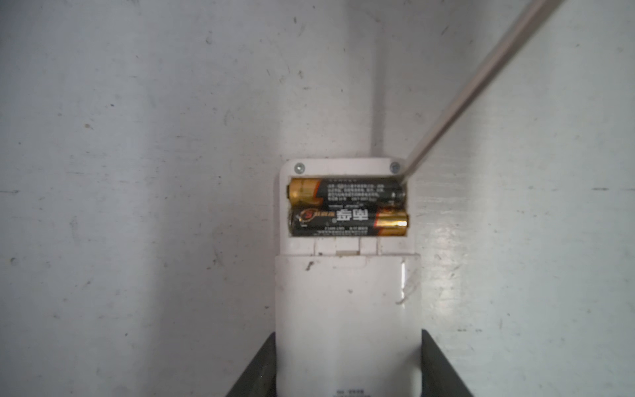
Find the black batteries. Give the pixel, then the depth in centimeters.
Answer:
(346, 206), 8.0 centimeters

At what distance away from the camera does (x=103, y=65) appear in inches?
3.89

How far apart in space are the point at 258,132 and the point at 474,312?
11.9 cm

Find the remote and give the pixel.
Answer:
(346,295)

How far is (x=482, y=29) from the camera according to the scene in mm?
96

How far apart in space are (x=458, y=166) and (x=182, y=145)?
0.398 feet

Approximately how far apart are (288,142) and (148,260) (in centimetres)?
8.0

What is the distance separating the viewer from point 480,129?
0.096 m

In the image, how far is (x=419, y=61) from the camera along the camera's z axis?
0.315 ft

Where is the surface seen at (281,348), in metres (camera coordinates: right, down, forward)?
(-0.019, 0.040, 0.072)

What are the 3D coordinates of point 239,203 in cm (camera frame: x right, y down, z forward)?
(-4.4, -0.5, 9.9)

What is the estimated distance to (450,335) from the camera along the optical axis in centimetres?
9.8

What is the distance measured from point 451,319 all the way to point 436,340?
1.1cm

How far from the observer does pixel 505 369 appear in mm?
98

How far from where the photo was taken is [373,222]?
7.8cm

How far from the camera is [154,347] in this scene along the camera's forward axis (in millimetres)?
100
